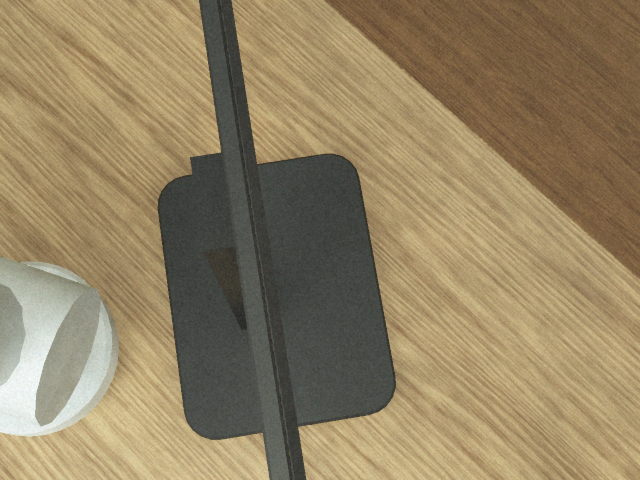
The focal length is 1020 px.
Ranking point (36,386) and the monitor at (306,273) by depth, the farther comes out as the monitor at (306,273).
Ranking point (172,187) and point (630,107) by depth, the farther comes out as point (630,107).
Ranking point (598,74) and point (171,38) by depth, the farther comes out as point (598,74).
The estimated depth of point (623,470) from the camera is 80.5 centimeters.
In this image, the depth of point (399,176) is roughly 86.5 centimeters.
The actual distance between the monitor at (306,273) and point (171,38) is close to 24.4 centimeters.
